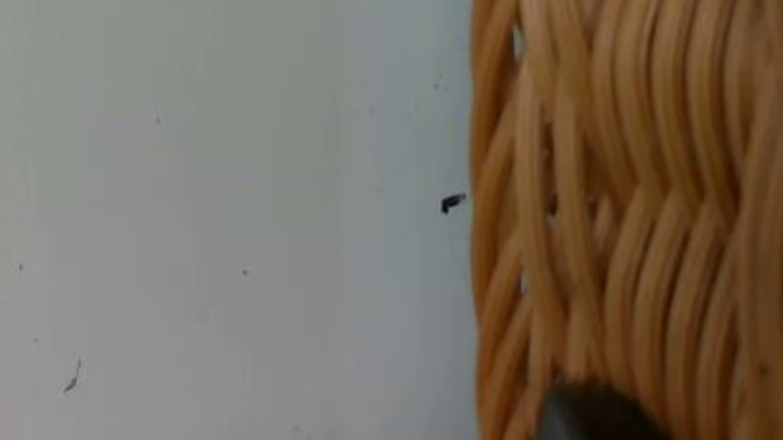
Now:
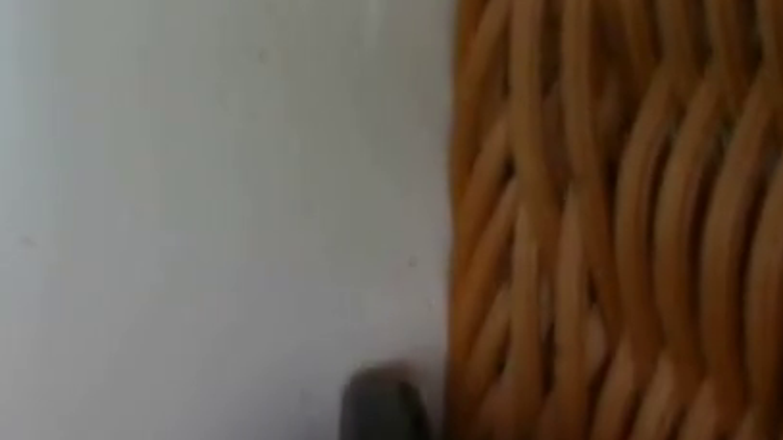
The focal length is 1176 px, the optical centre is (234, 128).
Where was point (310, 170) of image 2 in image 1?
out of view
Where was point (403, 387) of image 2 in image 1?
on the gripper
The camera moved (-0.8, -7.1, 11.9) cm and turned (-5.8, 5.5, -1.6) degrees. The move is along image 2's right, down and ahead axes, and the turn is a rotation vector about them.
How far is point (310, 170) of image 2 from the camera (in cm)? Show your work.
In image 1: out of view, so can't triangulate
Estimated depth: about 12.6 cm
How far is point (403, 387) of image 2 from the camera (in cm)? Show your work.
In image 1: it moves with the camera, so can't triangulate
Estimated depth: about 11.4 cm
